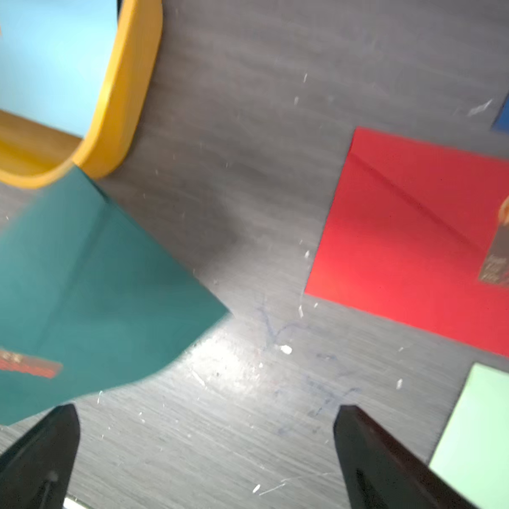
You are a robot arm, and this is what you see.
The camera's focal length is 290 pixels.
side-to-side offset of the red envelope at x=457, y=264 from fingertips
Report lengths in m. Number only. Count right as positive.

0.16

Determine the lateral and vertical displacement of the end effector required to align it with the light blue envelope at x=17, y=65 in the end effector's frame. Report lengths in m. Number only. Positive means right and down.

[-0.14, -0.11]

What's the approach-axis offset to the red envelope at x=457, y=264 from the fingertips, in m? Number only.

0.10

Along the approach direction, how far is the light blue envelope at x=17, y=65 past the fingertips, in m? Number only.

0.16

